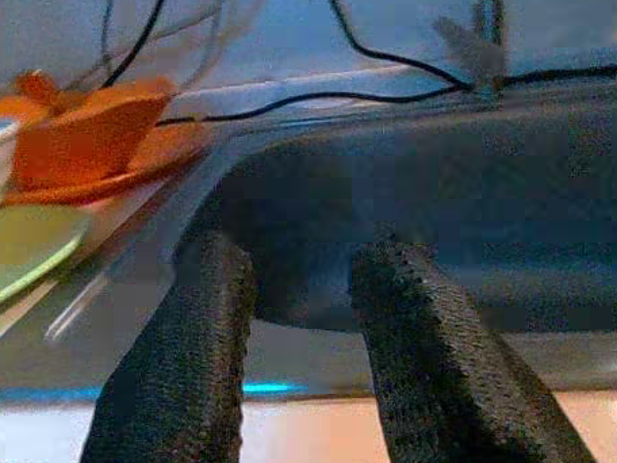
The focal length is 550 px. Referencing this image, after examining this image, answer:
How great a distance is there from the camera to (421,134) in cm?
44.1

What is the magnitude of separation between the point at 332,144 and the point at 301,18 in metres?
0.145

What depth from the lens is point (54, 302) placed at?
0.215 metres

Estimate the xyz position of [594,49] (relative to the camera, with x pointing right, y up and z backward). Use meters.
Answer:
(0.248, 0.159, -0.486)

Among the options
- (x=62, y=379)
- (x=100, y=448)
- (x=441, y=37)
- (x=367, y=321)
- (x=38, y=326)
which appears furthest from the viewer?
(x=441, y=37)

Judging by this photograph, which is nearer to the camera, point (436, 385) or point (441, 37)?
point (436, 385)

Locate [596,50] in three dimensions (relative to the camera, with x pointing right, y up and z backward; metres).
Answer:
(0.249, 0.158, -0.486)

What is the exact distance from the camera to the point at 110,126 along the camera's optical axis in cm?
34.3

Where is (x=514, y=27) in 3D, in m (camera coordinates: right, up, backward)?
(0.182, 0.181, -0.489)

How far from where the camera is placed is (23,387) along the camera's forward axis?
165 millimetres

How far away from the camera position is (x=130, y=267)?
0.799ft

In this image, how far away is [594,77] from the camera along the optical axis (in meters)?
0.479

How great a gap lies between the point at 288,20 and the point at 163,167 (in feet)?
0.688

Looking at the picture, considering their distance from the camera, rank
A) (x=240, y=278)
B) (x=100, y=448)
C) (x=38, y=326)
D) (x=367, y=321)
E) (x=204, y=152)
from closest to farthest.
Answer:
(x=100, y=448)
(x=240, y=278)
(x=367, y=321)
(x=38, y=326)
(x=204, y=152)

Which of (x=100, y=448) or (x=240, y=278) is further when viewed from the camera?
(x=240, y=278)

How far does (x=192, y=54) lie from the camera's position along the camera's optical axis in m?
0.524

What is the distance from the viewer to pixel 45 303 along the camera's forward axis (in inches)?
8.45

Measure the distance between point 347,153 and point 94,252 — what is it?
0.789 feet

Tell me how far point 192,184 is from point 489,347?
31.0cm

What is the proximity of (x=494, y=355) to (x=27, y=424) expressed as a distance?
0.447 feet

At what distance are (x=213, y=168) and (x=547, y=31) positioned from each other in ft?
1.062

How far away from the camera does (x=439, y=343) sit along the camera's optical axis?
0.231 ft

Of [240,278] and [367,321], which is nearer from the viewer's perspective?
[240,278]
